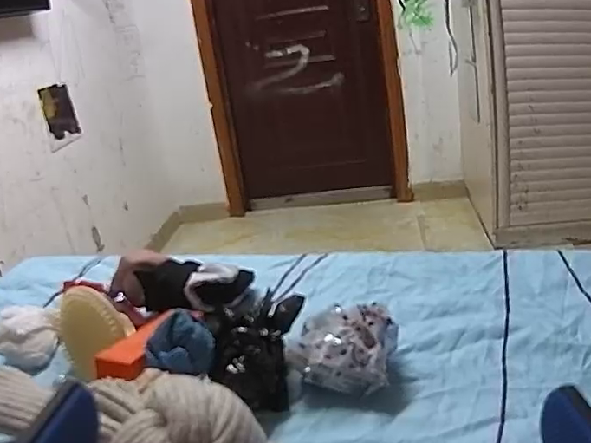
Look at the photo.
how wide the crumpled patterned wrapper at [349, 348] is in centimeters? roughly 5.7 cm
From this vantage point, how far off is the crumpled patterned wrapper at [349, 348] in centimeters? roughly 27.8 cm
